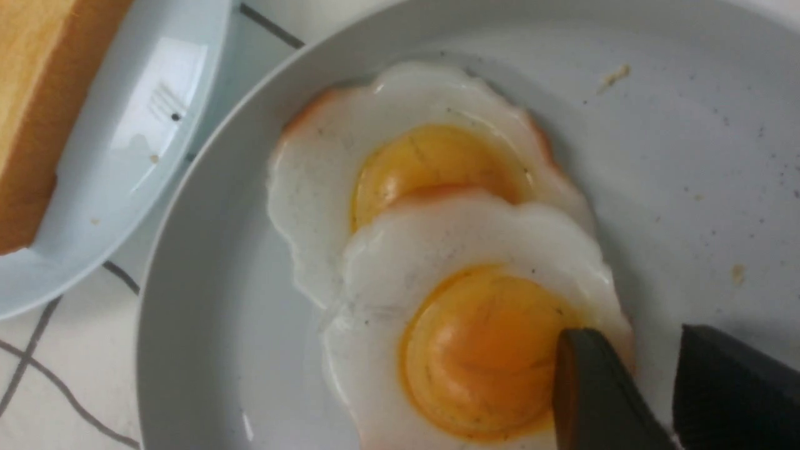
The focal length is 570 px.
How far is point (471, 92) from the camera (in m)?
0.133
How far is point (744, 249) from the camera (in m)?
0.132
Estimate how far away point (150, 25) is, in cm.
15.1
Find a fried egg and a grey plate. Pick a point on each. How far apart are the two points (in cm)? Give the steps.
Fried egg: pixel (420, 135), depth ≈ 13.3 cm
Grey plate: pixel (679, 149), depth ≈ 13.1 cm
Offset across the image ≈ 6.0 cm
Depth offset = 13.3 - 13.1 = 0.2 cm
Straight-line distance = sqrt(offset across the image^2 + depth offset^2) = sqrt(6.0^2 + 0.2^2) = 6.0 cm
